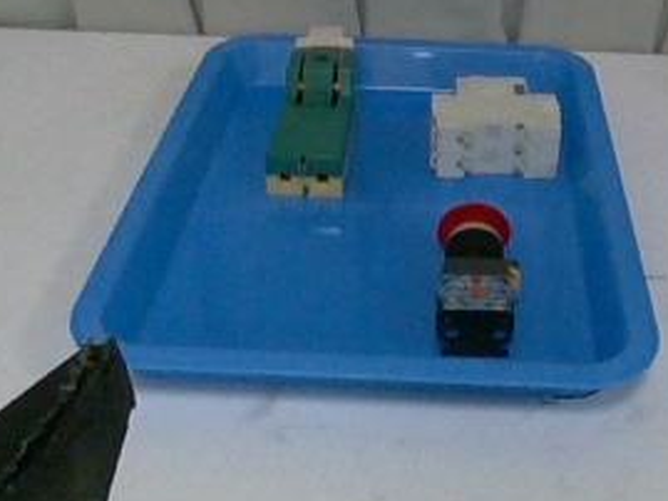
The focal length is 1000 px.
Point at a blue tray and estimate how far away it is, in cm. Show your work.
Location: (222, 281)
Edge pixels: (130, 203), (628, 225)
Size in the image = sqrt((628 - 130)^2 + (225 - 203)^2) = 498 px
Real size: about 25.9 cm
Distance = focal length * real size / size in the image = 1000 * 25.9 / 498 = 52.0 cm
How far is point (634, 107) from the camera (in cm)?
69.0
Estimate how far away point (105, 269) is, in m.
0.471
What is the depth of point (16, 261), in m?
0.522
